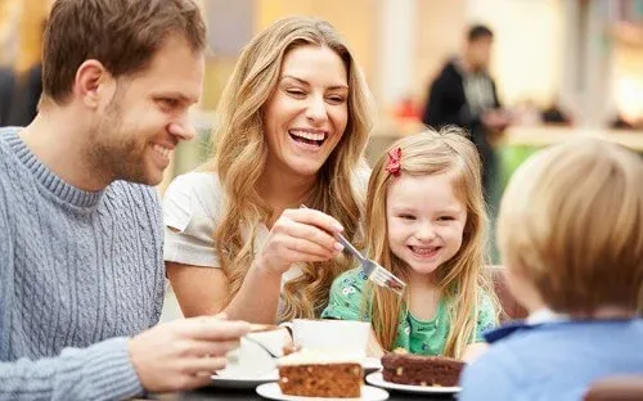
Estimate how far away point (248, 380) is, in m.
2.152
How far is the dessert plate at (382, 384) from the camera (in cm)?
215.4
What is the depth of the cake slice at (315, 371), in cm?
206.6
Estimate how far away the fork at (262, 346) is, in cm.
218.6
